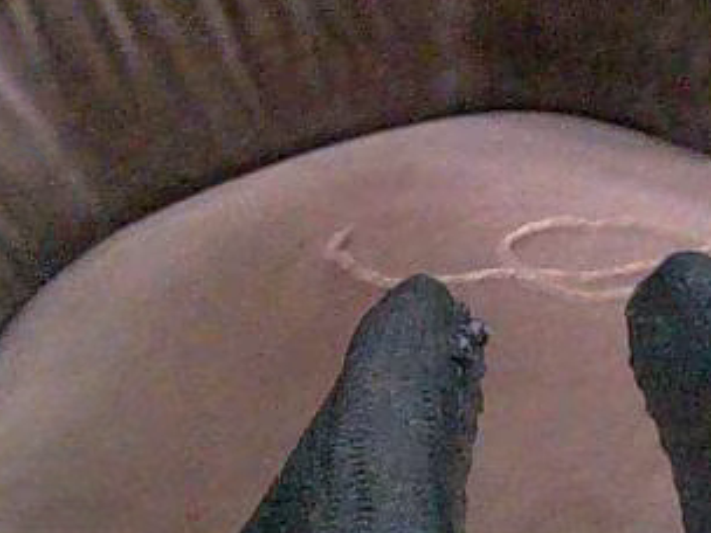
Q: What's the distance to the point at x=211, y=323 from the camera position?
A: Its depth is about 60.4cm.
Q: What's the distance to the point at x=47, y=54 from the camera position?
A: Its depth is about 68.5cm.
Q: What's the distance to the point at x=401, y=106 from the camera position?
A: Its depth is about 76.6cm.
